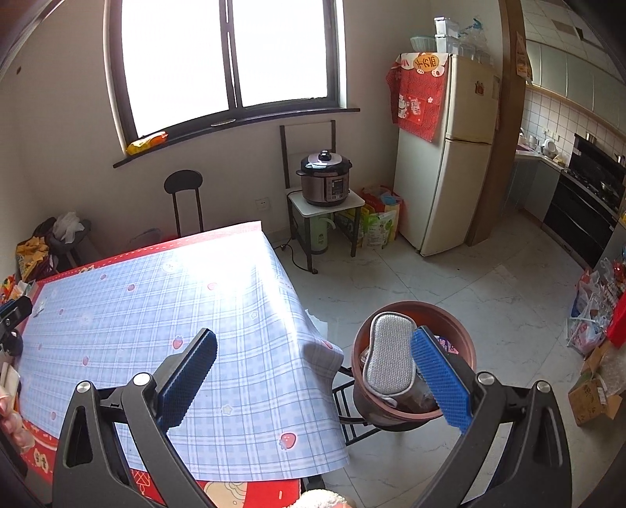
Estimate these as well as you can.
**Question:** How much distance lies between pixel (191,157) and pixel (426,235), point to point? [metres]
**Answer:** approx. 1.55 meters

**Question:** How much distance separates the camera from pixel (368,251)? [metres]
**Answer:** approx. 1.68 meters

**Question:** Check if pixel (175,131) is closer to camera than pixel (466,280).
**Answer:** yes

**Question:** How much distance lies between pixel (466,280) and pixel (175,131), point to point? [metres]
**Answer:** approx. 2.11 meters

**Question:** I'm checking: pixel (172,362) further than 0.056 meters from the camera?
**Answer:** yes

